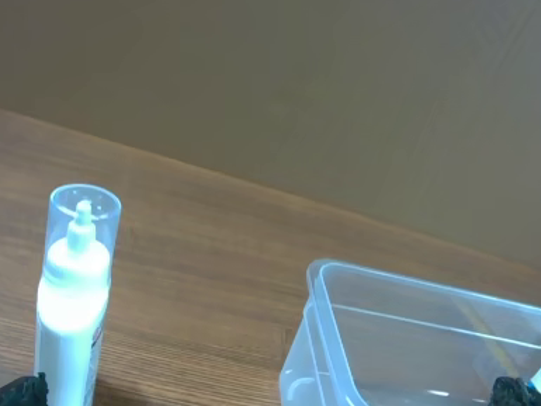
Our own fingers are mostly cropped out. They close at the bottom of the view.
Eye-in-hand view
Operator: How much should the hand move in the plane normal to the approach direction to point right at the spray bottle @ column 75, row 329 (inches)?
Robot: 3.3 inches left and 2.0 inches down
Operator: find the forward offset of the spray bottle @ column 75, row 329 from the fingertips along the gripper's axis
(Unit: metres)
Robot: 0.089 metres
